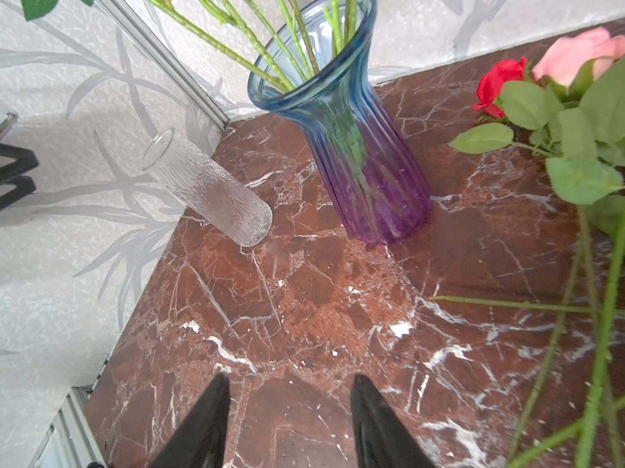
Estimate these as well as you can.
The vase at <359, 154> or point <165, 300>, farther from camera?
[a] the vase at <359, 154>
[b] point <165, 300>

[b]

